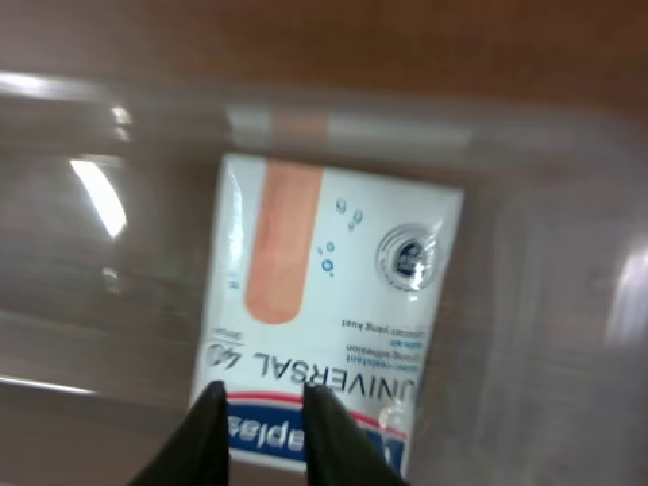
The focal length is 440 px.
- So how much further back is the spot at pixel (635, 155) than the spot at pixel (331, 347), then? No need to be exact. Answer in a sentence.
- The spot at pixel (635, 155) is 4 centimetres farther back.
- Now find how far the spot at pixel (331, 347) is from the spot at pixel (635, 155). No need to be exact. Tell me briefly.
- approx 15 centimetres
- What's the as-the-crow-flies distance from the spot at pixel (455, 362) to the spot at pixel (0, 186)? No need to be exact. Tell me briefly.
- approx 23 centimetres
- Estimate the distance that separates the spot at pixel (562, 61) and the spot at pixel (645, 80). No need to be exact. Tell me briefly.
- Close to 3 centimetres.
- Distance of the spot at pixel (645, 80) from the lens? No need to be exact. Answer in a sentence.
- The camera is 19 centimetres from the spot at pixel (645, 80).
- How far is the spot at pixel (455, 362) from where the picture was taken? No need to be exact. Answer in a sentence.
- It's roughly 20 centimetres from the lens.
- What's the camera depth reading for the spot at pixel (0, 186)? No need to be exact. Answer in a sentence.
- The camera is 20 centimetres from the spot at pixel (0, 186).
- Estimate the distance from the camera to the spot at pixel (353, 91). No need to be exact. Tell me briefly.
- Close to 19 centimetres.
